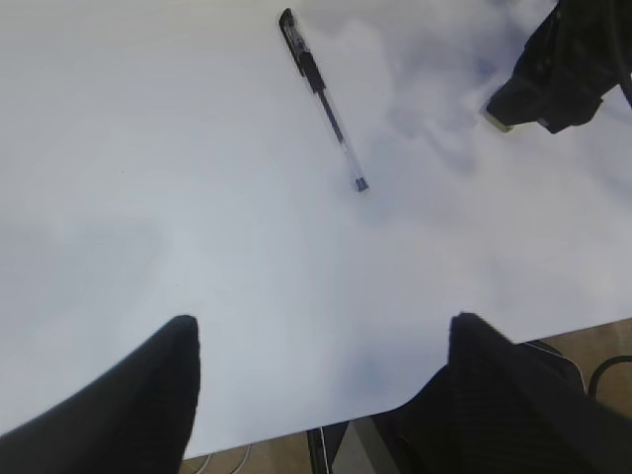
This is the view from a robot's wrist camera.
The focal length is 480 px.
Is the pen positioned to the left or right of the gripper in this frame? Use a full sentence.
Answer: To reach the pen, the hand has to go left.
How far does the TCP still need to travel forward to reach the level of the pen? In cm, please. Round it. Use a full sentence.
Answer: Projected onto the approach axis, the distance from the fingertips to the pen comes to 29 cm.
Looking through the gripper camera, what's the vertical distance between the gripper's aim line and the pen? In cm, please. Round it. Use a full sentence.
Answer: The tool-frame vertical offset from the gripper line to the pen comes out to 6 cm up.
